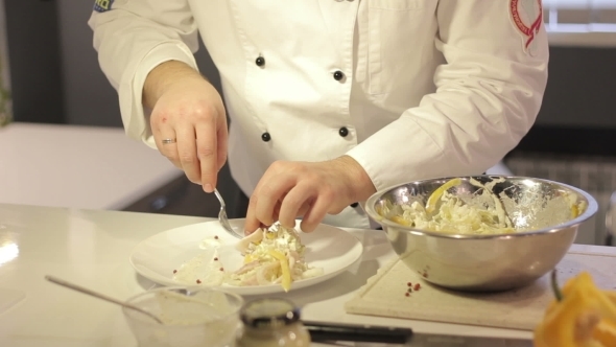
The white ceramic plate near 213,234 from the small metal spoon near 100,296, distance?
37.8 centimetres or so.

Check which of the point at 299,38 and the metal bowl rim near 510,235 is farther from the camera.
The more distant is the point at 299,38.

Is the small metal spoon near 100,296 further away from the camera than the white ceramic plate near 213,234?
nope

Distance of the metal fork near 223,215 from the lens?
Close to 161.6 centimetres.

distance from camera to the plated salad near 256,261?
Maybe 144.3 centimetres.

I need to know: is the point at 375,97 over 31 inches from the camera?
yep

